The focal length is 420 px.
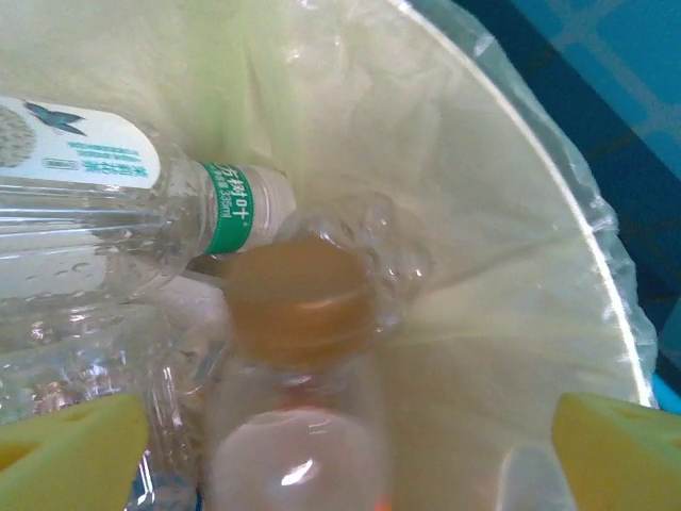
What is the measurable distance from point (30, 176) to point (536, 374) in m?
0.156

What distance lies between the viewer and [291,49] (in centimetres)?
12.1

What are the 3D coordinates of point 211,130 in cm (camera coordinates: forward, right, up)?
(16.1, -5.1, 5.0)

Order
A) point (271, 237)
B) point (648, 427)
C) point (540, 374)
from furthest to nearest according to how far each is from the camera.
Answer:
point (271, 237) → point (540, 374) → point (648, 427)

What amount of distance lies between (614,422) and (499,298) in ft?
0.223

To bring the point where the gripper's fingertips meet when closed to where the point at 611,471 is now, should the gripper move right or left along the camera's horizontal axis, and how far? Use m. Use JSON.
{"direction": "right", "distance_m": 0.048}

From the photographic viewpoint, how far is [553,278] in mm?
121

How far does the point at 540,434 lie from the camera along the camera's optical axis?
13.5cm

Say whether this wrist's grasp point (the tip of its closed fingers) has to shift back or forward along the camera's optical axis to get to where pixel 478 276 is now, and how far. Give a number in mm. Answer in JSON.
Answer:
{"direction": "forward", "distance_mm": 54}

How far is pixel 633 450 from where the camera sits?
0.069 meters

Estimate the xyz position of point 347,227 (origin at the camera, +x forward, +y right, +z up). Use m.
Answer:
(0.176, 0.002, 0.014)

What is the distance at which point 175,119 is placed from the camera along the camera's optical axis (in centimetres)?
15.2

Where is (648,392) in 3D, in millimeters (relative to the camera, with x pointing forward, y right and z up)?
(108, 80, -35)

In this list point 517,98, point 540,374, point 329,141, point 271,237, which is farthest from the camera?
point 271,237

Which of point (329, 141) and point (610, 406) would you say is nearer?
point (610, 406)

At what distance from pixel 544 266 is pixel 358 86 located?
0.257 feet

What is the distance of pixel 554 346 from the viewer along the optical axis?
0.126 metres

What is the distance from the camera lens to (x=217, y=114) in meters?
0.155

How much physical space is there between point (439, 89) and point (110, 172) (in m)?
0.098

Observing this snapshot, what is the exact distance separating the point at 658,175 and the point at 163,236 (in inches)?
6.61

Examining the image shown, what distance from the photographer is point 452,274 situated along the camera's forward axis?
157mm

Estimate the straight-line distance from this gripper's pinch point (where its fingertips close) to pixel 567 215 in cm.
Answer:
7.8

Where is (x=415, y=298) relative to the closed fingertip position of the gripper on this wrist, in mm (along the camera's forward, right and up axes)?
(80, 29, 19)

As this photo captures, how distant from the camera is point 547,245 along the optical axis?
0.120 m

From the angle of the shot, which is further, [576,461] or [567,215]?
[567,215]

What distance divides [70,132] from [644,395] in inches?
6.74
